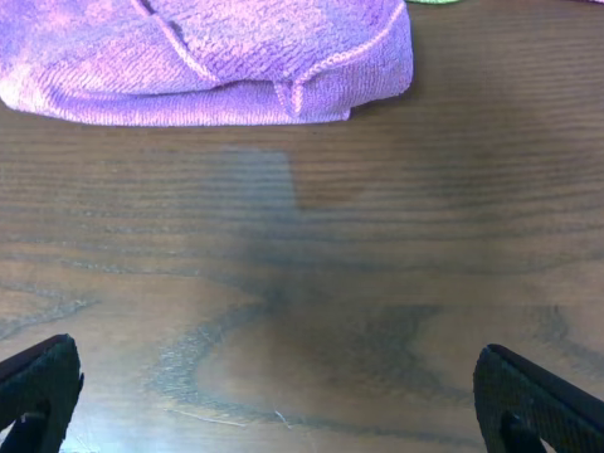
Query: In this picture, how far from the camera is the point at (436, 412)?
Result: I'd say 177 millimeters.
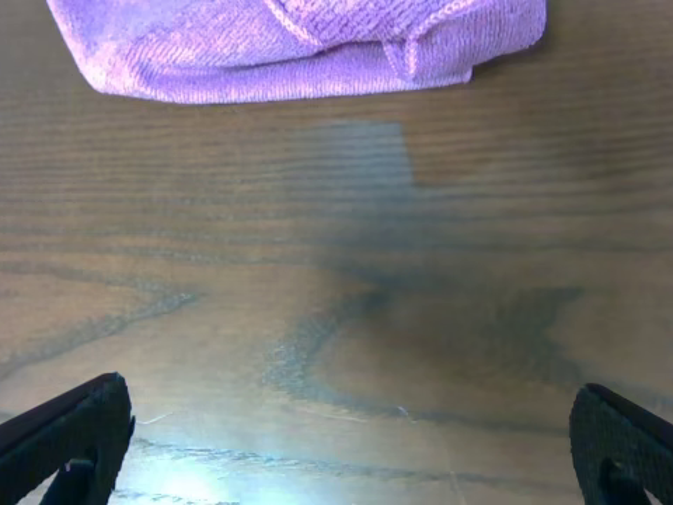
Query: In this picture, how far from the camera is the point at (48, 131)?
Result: I'd say 227 millimeters.
